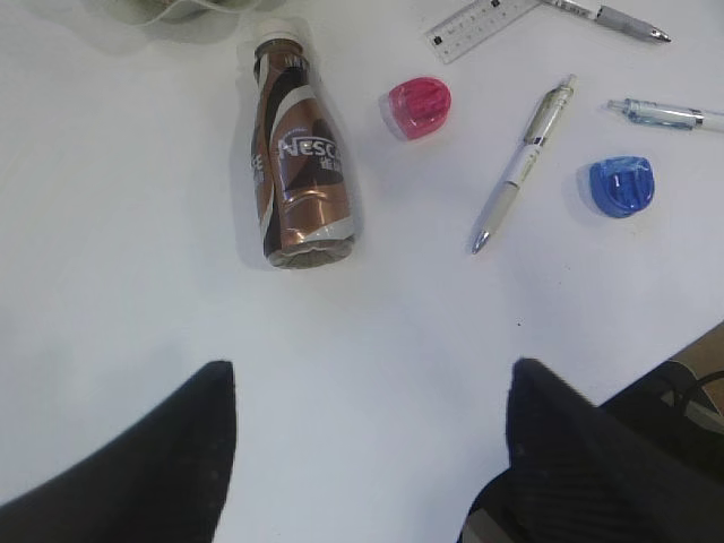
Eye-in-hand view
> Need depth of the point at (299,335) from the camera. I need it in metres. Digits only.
0.371
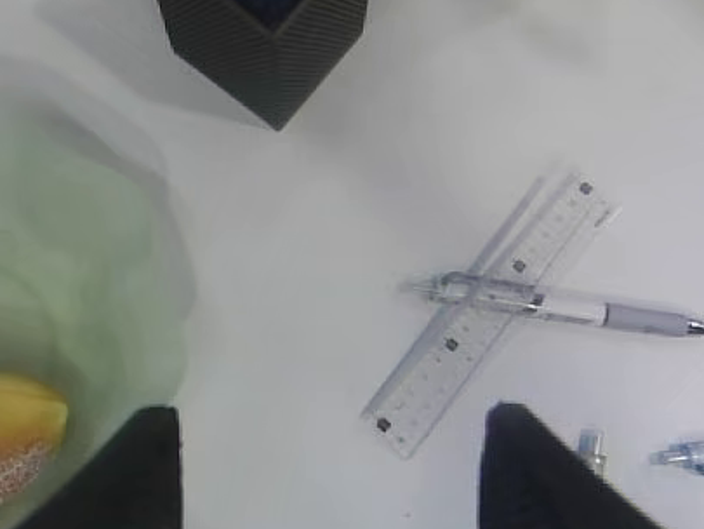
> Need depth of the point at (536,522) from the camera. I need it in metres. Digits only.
0.096
